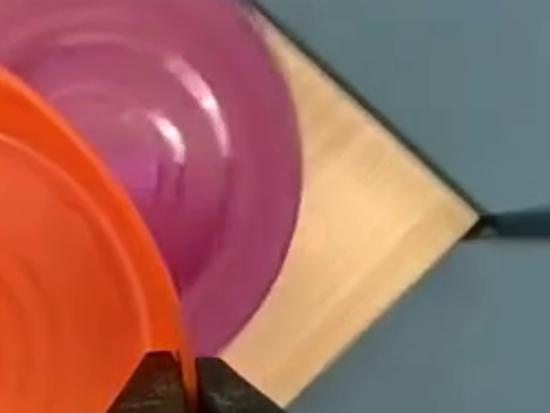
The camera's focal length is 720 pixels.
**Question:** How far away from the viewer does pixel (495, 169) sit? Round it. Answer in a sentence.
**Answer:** The distance from the camera to pixel (495, 169) is 26 cm.

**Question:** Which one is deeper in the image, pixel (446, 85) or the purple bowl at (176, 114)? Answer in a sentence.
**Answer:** Of the purple bowl at (176, 114) and pixel (446, 85), the more distant from the viewpoint is pixel (446, 85).

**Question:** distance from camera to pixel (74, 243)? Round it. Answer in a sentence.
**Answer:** The camera sees pixel (74, 243) at a depth of 13 cm.

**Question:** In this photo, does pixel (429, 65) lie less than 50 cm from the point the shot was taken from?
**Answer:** Yep.

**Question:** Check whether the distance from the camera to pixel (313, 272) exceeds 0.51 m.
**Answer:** Nope.

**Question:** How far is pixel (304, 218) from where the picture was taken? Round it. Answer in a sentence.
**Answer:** From the viewpoint of this photo, pixel (304, 218) is 22 cm away.

